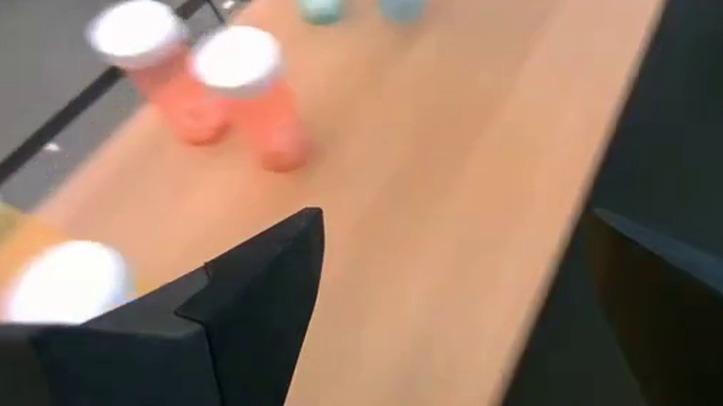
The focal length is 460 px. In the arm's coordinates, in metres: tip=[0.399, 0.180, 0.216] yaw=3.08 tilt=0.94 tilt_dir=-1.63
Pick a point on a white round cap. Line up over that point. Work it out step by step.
White round cap: at (73, 284)
Going straight down, the gripper lands at: (443, 312)
Error right in the image ≈ -0.095 m
Error up in the image ≈ -0.009 m, after correcting for the viewing angle (in raw pixels, the point is above the landing spot)
Image right, in the arm's axes = (cos(yaw), sin(yaw)) = (cos(3.08), sin(3.08)) = (-0.998, 0.062)
Image up, in the arm's axes = (-sin(yaw), cos(yaw)) = (-0.062, -0.998)
Move = error right × image right + error up × image up = -0.095 × (-0.998, 0.062) + (-0.009) × (-0.062, -0.998) = (0.095, 0.003) m
Goal = tip + move = (0.399, 0.180) + (0.095, 0.003) = (0.494, 0.183) m
Distance to move = √(0.095² + 0.003²) = 0.095 m
Lined up before moving (within 0.02 m)? 0.095 ≥ 0.02, so no
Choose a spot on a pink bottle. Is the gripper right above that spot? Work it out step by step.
Pink bottle: at (237, 67)
Going straight down, the gripper lands at: (443, 312)
Error right in the image ≈ -0.068 m
Error up in the image ≈ 0.062 m
Image right, in the arm's axes = (cos(yaw), sin(yaw)) = (cos(3.08), sin(3.08)) = (-0.998, 0.062)
Image up, in the arm's axes = (-sin(yaw), cos(yaw)) = (-0.062, -0.998)
Move = error right × image right + error up × image up = -0.068 × (-0.998, 0.062) + 0.062 × (-0.062, -0.998) = (0.064, -0.066) m
Goal = tip + move = (0.399, 0.180) + (0.064, -0.066) = (0.463, 0.114) m
Distance to move = √(0.064² + (-0.066)²) = 0.092 m
Lined up (within 0.02 m)? 0.092 ≥ 0.02, so no
